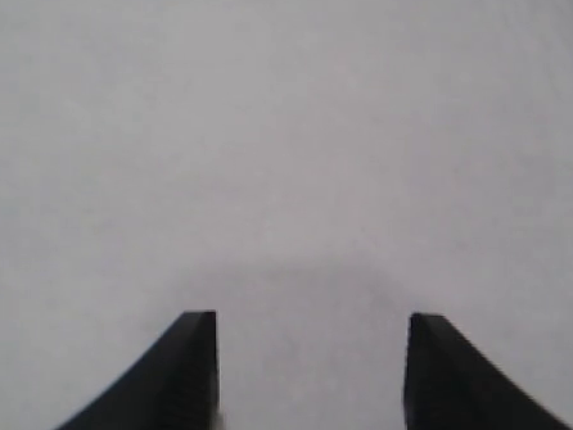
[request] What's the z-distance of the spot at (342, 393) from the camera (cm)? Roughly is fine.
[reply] About 19 cm.
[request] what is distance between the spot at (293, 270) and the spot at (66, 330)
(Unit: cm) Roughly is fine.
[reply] About 7 cm.
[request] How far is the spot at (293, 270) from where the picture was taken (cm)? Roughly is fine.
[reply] About 22 cm.
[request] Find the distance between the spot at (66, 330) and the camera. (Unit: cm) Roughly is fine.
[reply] About 20 cm.
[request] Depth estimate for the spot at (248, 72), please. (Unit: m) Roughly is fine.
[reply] About 0.28 m.
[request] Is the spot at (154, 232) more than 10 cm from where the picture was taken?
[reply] Yes.
